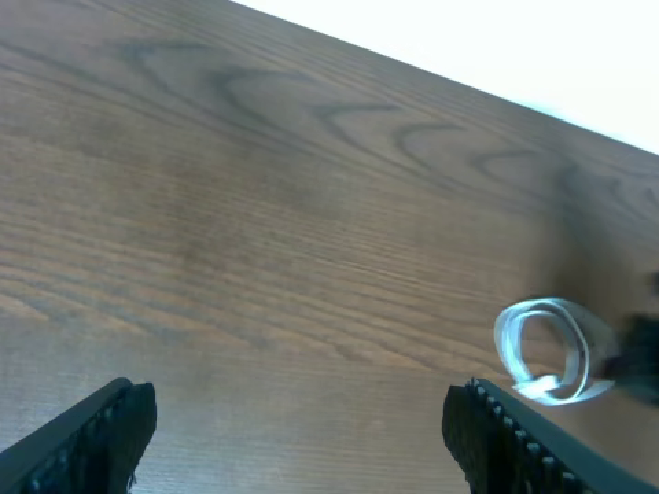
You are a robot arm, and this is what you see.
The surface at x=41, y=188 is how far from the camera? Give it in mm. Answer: 350 mm
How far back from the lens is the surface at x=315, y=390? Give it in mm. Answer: 400 mm
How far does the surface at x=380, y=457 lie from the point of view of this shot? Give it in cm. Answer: 41 cm
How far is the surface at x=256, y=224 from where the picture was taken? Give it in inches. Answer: 16 in
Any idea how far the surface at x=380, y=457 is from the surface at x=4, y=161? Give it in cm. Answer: 41 cm
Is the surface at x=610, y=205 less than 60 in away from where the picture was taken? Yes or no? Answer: yes
